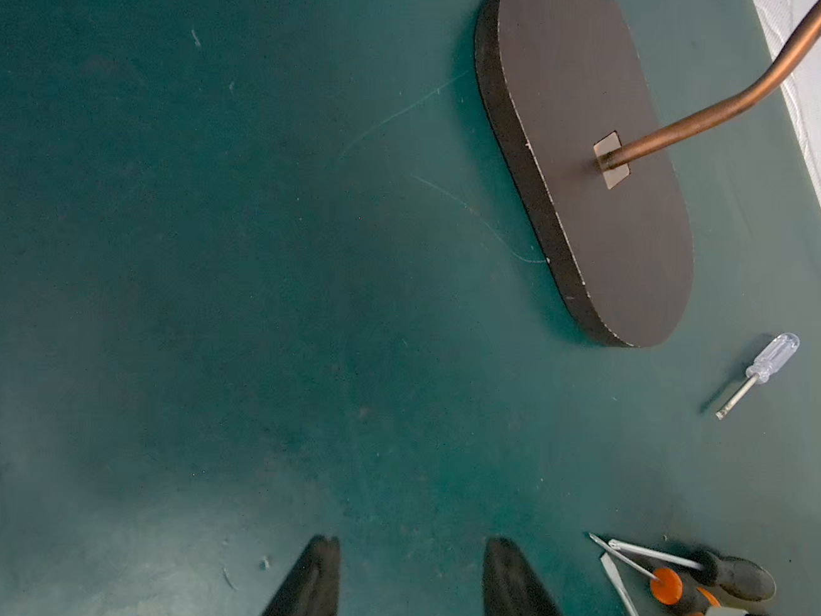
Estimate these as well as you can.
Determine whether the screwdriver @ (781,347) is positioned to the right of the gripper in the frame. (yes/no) Yes.
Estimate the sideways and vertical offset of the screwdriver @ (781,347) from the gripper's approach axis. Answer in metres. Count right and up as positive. 0.322, -0.094
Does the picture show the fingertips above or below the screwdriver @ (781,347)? Below.
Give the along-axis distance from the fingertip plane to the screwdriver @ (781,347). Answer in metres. 0.258
